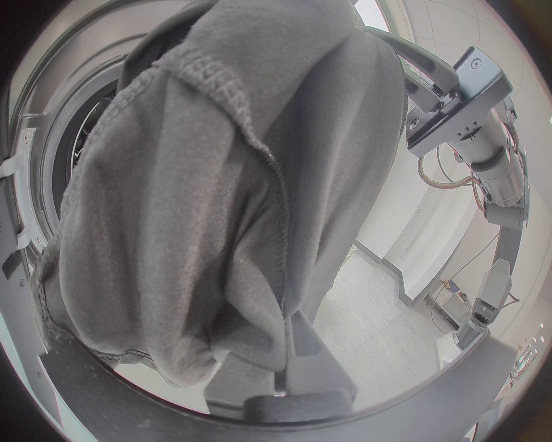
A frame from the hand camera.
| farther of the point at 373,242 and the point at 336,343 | The point at 373,242. |
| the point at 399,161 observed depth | 165 cm. |
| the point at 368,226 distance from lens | 201 cm. |
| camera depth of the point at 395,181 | 172 cm. |
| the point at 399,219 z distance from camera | 176 cm. |
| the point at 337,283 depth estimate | 105 cm. |
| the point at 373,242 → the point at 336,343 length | 188 cm. |
